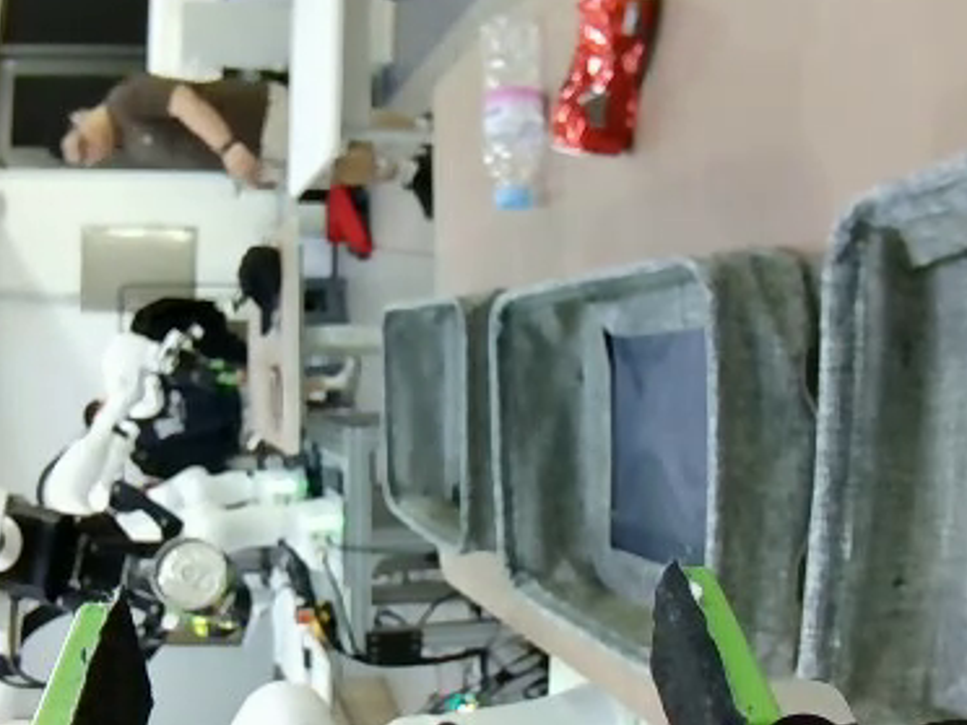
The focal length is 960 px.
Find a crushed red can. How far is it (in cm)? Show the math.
Pixel: (593, 115)
Edges: (572, 62), (644, 76)
Span in the image = √((644 - 572)² + (76 - 62)²) = 73 px
Physical span ≈ 5.1 cm
Depth = focal length · physical span / span in the image = 960 · 5.1 / 73 = 67.1 cm
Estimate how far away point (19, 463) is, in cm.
560.6
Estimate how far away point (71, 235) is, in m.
5.661
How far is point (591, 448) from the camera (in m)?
0.696
